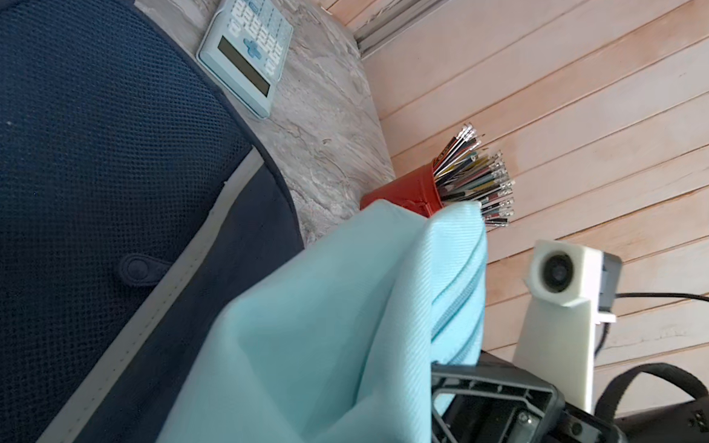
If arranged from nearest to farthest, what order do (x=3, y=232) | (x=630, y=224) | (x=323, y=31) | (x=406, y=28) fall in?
1. (x=3, y=232)
2. (x=630, y=224)
3. (x=323, y=31)
4. (x=406, y=28)

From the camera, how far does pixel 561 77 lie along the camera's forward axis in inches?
24.81

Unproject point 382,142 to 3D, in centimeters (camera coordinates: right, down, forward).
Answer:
(5.2, -12.0, 70.1)

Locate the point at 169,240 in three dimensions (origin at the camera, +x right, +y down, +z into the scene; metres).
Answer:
(-0.083, 0.010, 0.206)

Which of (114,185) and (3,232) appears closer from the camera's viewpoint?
(3,232)

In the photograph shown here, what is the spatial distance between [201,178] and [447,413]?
0.169m

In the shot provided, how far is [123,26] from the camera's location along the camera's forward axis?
217 millimetres

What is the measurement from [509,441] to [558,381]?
0.155ft

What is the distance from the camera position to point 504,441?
0.583ft

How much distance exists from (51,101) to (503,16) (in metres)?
0.674

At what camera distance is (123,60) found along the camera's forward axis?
21.2 centimetres

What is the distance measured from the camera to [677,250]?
534 millimetres

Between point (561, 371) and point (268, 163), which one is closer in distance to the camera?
point (561, 371)

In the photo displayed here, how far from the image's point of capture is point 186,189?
21.9 cm

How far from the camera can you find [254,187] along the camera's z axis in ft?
0.800

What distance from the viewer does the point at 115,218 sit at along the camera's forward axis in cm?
19.1

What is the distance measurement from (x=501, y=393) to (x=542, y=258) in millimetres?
81

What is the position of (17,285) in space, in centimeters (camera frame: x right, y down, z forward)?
(-11.5, 2.2, 16.1)

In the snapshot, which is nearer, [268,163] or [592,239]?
[268,163]

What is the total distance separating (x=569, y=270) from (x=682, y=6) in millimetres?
581

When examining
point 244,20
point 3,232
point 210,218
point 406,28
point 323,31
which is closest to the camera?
point 3,232

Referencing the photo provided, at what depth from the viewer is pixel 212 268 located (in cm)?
21.0
